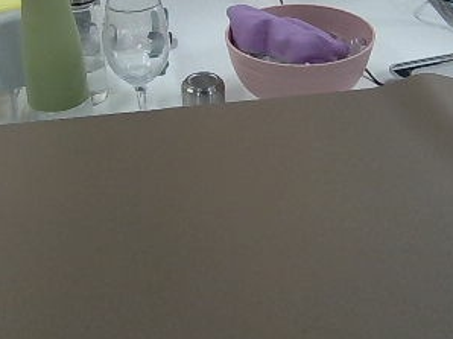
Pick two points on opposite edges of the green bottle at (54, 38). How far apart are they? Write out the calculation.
Physical size ~ 5.8 cm
Endpoints: (24, 42), (78, 36)
Size in pixels = sqrt((78 - 24)**2 + (42 - 36)**2) = 54 px
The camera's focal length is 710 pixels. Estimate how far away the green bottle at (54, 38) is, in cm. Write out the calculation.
Distance = focal length * physical size / size in pixels = 710 * 5.8 / 54 = 76.3 cm
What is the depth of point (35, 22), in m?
0.748
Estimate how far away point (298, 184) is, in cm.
62.8
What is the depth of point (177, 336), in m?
0.483
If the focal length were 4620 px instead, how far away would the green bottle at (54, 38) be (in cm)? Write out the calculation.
Distance = focal length * physical size / size in pixels = 4620 * 5.8 / 54 = 496.2 cm
